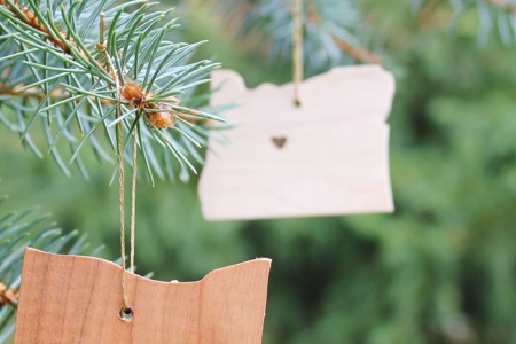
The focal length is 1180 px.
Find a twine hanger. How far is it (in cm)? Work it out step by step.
Pixel: (120, 177)
Edges: (102, 14), (132, 317)
Apparent size = √((132 − 102)² + (317 − 14)²) = 304 px
Physical size ≈ 8.9 cm
Depth = focal length × physical size / apparent size = 1180 × 8.9 / 304 = 34.5 cm
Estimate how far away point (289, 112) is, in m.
0.464
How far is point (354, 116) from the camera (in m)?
0.460
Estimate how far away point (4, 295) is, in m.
0.374
